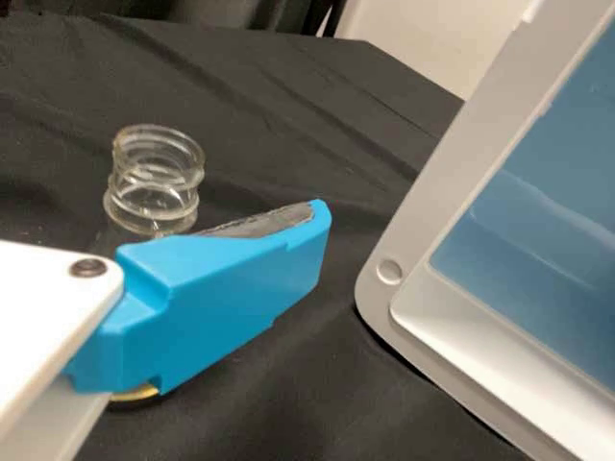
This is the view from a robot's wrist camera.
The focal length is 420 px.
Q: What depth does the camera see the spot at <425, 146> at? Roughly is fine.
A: 0.55 meters.
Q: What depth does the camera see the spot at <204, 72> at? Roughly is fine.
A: 0.50 meters.
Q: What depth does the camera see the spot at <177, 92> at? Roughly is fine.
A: 0.45 meters.
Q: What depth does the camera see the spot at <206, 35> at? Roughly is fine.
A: 0.62 meters.
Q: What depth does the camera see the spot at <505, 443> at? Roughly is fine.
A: 0.26 meters.
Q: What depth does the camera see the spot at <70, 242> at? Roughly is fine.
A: 0.26 meters.
